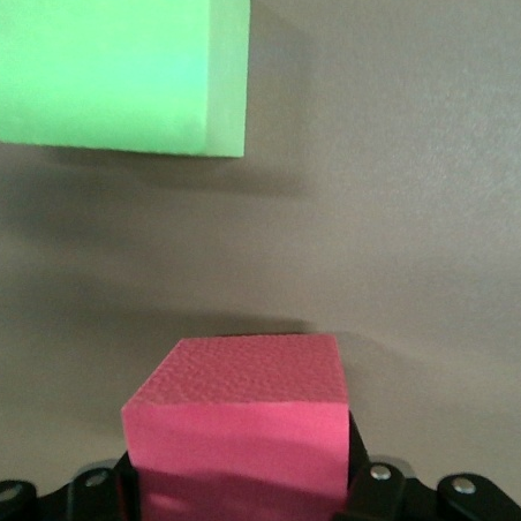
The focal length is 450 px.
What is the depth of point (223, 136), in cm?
13.0
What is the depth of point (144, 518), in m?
0.117
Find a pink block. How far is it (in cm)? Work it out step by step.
Position in the image: (238, 424)
Edges: (126, 437), (347, 437)
Apparent size = 347 - 126 = 221 px
Physical size ~ 5.6 cm
Distance = focal length * physical size / apparent size = 450 * 5.6 / 221 = 11.4 cm
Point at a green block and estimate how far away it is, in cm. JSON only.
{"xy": [122, 68], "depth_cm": 10.4}
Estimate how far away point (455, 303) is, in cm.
18.0
